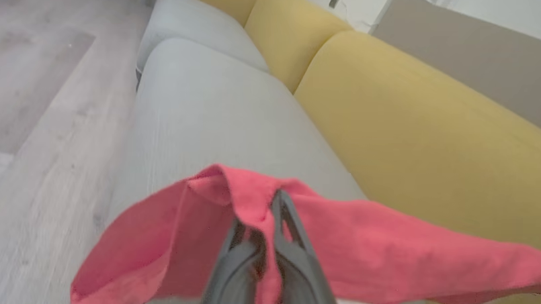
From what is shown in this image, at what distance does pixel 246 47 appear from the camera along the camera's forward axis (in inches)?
66.90

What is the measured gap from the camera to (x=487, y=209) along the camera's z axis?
24.64 inches

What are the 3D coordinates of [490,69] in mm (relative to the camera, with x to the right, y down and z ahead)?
(692, -261, 1041)

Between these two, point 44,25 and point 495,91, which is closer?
point 495,91

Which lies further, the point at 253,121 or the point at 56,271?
the point at 253,121

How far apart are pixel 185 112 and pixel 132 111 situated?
0.72 metres

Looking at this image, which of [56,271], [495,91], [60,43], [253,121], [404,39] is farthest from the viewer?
[60,43]

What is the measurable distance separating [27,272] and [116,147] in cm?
54.0

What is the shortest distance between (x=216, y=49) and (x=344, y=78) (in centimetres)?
53.4

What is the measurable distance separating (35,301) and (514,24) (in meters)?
1.72

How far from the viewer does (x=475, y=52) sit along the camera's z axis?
1106 millimetres

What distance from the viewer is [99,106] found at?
4.168ft

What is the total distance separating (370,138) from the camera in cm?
97.1

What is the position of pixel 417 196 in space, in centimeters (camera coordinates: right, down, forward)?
(34.6, 10.4, 76.8)

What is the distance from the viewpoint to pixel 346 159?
3.389ft

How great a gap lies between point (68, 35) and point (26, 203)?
1283 millimetres

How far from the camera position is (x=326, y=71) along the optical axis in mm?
1304

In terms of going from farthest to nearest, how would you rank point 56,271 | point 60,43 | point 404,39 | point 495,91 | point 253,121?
point 60,43 > point 404,39 > point 495,91 > point 253,121 > point 56,271

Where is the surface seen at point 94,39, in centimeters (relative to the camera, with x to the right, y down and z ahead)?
(-97.8, -62.5, 182.4)

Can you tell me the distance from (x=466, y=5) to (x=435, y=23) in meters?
0.32

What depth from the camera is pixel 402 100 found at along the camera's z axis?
0.91m

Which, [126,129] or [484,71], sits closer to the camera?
[484,71]

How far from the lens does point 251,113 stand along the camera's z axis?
0.93 meters
